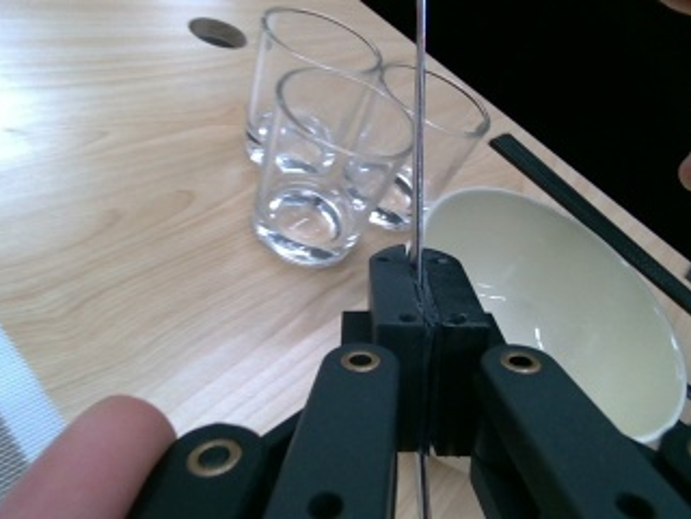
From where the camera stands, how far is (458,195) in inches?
8.10

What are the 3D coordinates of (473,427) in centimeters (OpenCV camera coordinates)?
(2.2, 2.9, 8.0)

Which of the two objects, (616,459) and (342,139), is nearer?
(616,459)

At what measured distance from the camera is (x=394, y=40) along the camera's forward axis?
21.52 inches

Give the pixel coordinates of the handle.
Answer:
[419,130]

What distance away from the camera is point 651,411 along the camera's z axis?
0.172m

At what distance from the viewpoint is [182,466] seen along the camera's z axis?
0.058 m

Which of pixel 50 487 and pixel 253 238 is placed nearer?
pixel 50 487

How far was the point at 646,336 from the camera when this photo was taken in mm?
199

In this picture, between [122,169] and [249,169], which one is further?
[249,169]

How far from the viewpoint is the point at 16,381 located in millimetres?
181

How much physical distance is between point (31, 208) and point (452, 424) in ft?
0.768

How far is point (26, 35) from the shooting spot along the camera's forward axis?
1.049 feet

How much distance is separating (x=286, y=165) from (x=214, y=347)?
9.1 centimetres

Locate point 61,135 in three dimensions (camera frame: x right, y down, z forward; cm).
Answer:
(-16.0, -7.0, 27.1)

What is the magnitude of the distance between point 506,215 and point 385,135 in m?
0.082

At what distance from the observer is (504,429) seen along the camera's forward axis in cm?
6.4

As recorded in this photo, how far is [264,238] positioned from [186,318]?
2.56 inches
